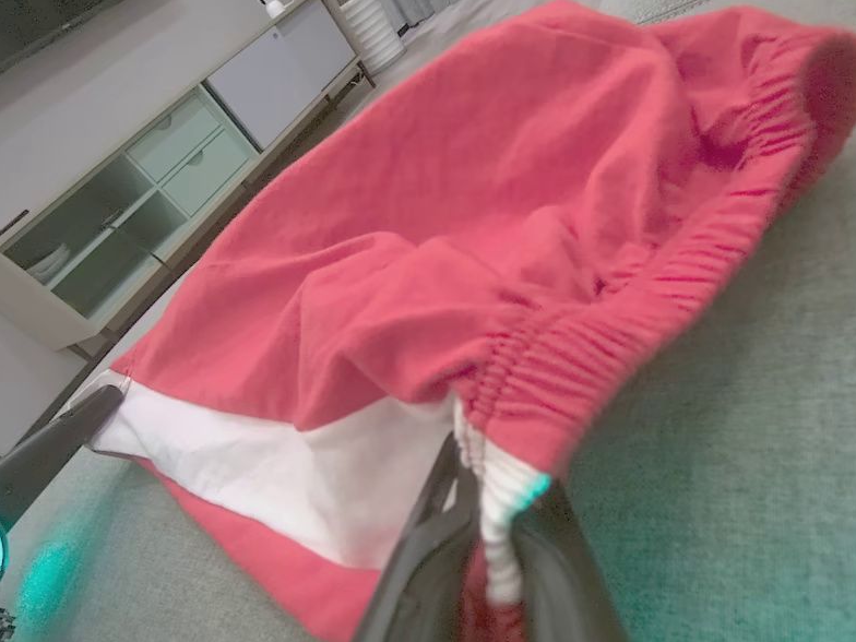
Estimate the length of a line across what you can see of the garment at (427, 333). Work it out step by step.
Physical size ≈ 19.1 cm
Edge pixels: (271, 594), (617, 17)
Size in pixels = √((617 - 271)² + (594 - 17)²) = 673 px
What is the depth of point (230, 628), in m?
0.164
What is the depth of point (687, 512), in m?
0.107
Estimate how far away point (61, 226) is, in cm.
167.7
